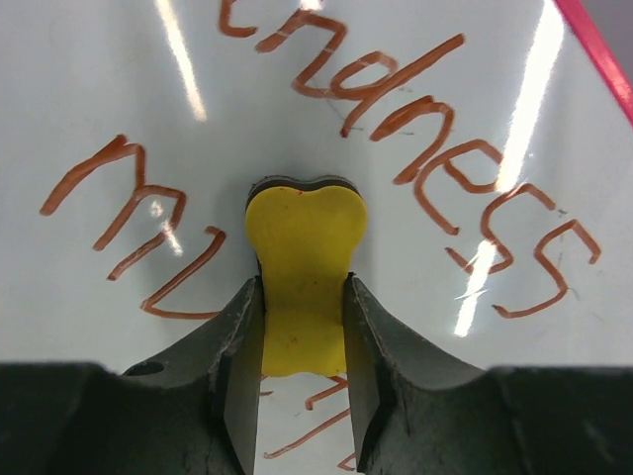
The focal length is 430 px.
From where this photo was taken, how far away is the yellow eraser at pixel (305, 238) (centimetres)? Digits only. 13.1
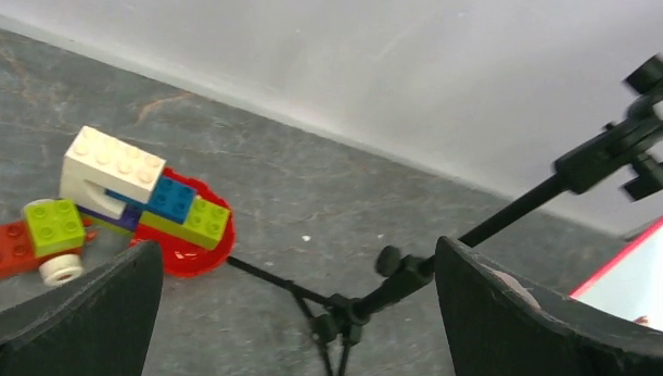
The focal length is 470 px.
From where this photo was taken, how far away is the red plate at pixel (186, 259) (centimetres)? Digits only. 37.6
